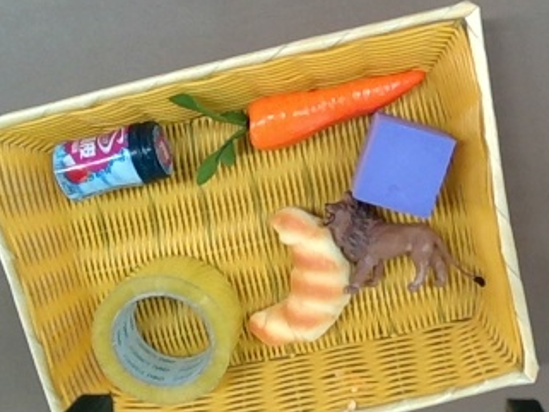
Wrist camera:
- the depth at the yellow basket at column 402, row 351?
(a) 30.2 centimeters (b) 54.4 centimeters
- b
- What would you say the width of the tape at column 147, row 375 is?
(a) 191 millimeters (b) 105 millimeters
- b
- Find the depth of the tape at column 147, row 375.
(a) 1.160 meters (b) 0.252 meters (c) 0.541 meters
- c
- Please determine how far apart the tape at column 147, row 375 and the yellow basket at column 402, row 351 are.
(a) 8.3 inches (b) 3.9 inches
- a
